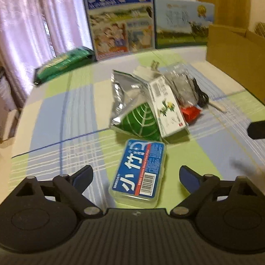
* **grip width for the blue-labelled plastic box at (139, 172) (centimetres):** 5.2
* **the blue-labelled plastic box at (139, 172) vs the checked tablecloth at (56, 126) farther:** checked tablecloth
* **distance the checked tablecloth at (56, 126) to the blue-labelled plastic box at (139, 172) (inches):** 8.1
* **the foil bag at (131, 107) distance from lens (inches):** 8.9
